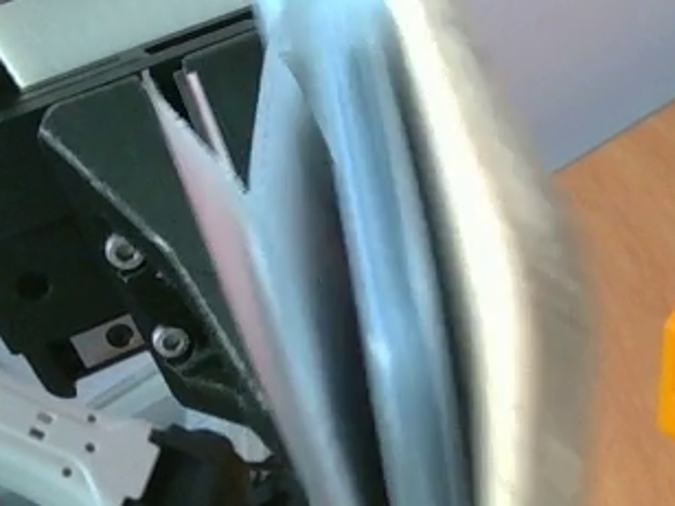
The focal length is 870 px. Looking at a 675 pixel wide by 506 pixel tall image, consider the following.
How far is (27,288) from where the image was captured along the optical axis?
0.187 metres

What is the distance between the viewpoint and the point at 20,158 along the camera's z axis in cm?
16.7

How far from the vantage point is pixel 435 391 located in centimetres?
6.5

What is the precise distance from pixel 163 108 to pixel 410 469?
0.333 ft

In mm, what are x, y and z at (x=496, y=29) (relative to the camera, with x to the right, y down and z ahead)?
(131, -183, 709)

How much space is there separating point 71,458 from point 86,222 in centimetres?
36.0

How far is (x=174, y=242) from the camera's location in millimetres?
135

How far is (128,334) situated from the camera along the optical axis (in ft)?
0.649

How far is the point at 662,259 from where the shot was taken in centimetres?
58.6

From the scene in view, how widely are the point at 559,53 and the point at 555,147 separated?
90mm

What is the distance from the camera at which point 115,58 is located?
0.175 metres

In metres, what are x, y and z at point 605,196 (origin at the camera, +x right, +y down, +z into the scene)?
(0.210, -0.045, 0.661)

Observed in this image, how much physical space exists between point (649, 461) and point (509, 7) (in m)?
0.385

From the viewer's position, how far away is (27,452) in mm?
480

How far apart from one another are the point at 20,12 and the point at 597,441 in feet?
1.478

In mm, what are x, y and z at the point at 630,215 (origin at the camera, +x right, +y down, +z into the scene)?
(220, -28, 632)

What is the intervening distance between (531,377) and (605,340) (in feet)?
1.769

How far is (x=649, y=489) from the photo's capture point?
481 millimetres
